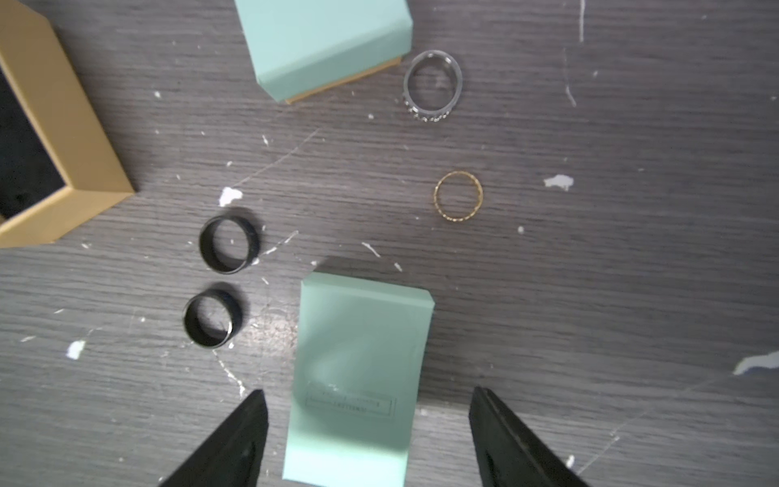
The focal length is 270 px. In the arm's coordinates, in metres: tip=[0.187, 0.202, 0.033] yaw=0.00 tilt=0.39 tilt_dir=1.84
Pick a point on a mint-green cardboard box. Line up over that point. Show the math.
Mint-green cardboard box: pixel (363, 325)
Where the gripper would land: (379, 395)
Offset right in the image ≈ -0.006 m
Offset up in the image ≈ 0.024 m
Image right, in the arm's axes = (cos(yaw), sin(yaw)) = (cos(0.00), sin(0.00)) = (1.000, 0.000)
Image up, in the arm's axes = (-sin(yaw), cos(yaw)) = (0.000, 1.000)
Move = offset right × image right + offset up × image up = -0.006 × (1.000, 0.000) + 0.024 × (0.000, 1.000) = (-0.006, 0.024) m
Target = tip + move = (0.187, 0.202) + (-0.006, 0.024) = (0.181, 0.226) m
Distance to move = √((-0.006)² + 0.024²) = 0.025 m
Lined up to begin with (within 0.02 m)? 0.025 ≥ 0.02, so no
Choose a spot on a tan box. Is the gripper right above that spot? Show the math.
Tan box: pixel (55, 104)
Where the gripper would land: (379, 395)
Offset right in the image ≈ -0.127 m
Offset up in the image ≈ 0.099 m
Image right, in the arm's axes = (cos(yaw), sin(yaw)) = (cos(0.00), sin(0.00)) = (1.000, 0.000)
Image up, in the arm's axes = (-sin(yaw), cos(yaw)) = (0.000, 1.000)
Move = offset right × image right + offset up × image up = -0.127 × (1.000, 0.000) + 0.099 × (0.000, 1.000) = (-0.127, 0.099) m
Target = tip + move = (0.187, 0.202) + (-0.127, 0.099) = (0.060, 0.301) m
Distance to move = √((-0.127)² + 0.099²) = 0.161 m
Lined up (within 0.02 m)? 0.161 ≥ 0.02, so no
